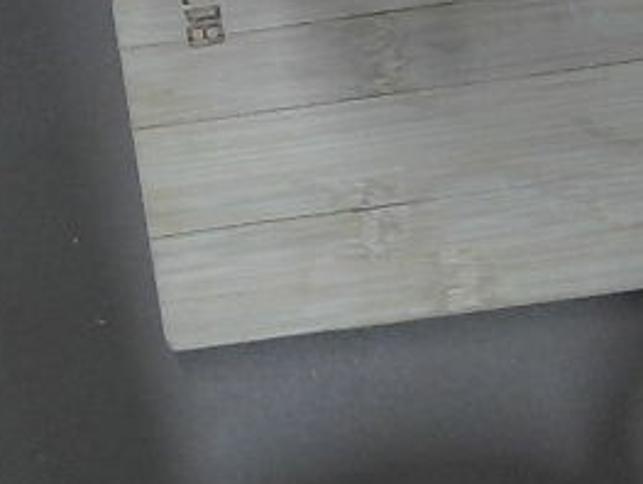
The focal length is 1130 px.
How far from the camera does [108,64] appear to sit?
31.9 centimetres

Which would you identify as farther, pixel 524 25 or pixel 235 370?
pixel 235 370

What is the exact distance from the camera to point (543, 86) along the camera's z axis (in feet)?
1.02

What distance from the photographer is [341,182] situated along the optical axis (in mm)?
314

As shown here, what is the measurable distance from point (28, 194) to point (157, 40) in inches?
2.49

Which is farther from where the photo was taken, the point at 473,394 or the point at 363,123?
the point at 473,394

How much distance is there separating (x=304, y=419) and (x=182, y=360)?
0.04 metres

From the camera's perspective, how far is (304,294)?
32.1 cm

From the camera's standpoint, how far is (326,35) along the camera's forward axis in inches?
11.98

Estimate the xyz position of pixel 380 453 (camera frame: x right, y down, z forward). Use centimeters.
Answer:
(1.7, 6.2, 34.9)

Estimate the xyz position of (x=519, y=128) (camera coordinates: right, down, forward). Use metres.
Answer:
(0.054, -0.031, 0.312)

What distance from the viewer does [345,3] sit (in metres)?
0.30

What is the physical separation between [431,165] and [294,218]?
0.04 meters

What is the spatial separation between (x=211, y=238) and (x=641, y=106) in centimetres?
12.4

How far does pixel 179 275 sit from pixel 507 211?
0.09 meters

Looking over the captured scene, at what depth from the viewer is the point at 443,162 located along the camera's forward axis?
1.029 ft

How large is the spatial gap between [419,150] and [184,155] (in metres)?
0.07

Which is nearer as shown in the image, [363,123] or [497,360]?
[363,123]

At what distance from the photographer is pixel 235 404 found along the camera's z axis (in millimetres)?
344

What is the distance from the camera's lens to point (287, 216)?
316 mm

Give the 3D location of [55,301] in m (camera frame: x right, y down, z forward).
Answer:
(-0.079, 0.018, 0.335)
